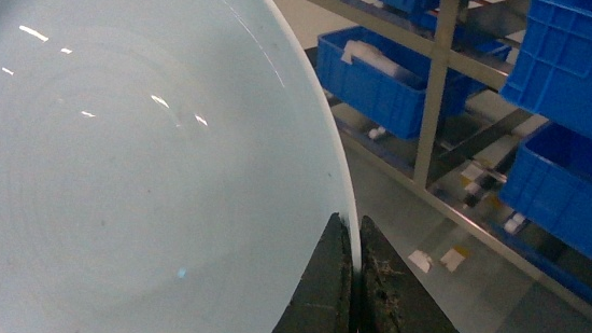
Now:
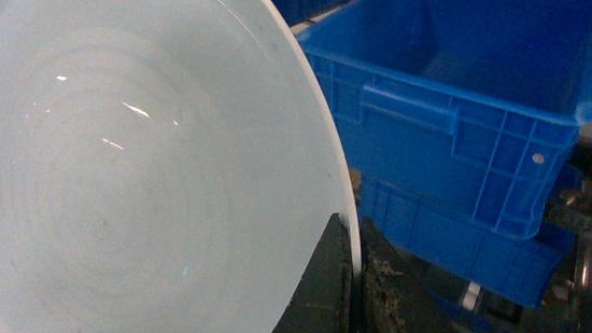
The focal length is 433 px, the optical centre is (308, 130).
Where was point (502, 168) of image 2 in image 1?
out of view
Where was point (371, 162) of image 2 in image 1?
[582, 117]
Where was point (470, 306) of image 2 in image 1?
out of view
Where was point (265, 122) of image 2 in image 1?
moved
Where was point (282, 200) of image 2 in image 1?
moved
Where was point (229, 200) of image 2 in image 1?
moved
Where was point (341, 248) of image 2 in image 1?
on the gripper
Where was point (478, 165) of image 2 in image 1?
out of view
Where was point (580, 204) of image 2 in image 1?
out of view
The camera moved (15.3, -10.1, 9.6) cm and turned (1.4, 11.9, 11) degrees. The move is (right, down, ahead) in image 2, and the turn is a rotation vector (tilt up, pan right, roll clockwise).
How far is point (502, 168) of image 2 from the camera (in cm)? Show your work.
In image 1: out of view, so can't triangulate
Depth ~ 44.0 cm
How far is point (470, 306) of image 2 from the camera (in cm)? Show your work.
In image 1: out of view, so can't triangulate
Depth ~ 86.2 cm
